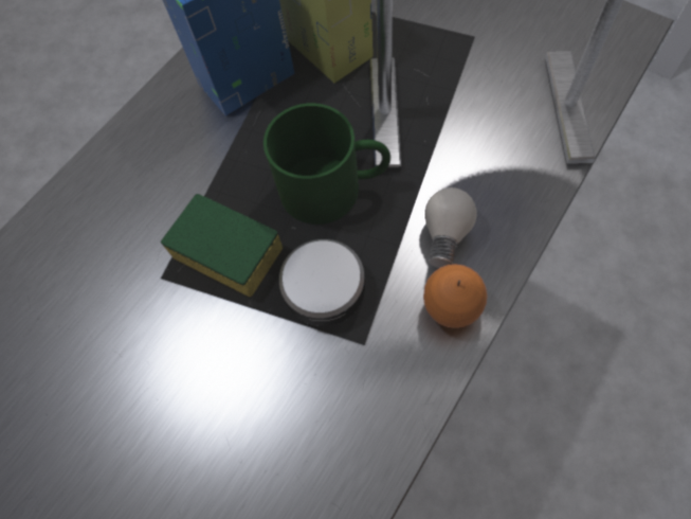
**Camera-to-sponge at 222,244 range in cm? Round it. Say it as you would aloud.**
Sixty centimetres

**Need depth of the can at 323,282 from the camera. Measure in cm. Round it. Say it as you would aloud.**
Fifty-eight centimetres

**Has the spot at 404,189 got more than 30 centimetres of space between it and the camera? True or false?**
True

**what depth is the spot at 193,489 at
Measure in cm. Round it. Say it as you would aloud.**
Fifty-four centimetres

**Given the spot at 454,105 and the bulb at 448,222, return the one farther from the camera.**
The spot at 454,105

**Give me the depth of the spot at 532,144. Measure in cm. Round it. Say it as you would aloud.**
Sixty-seven centimetres

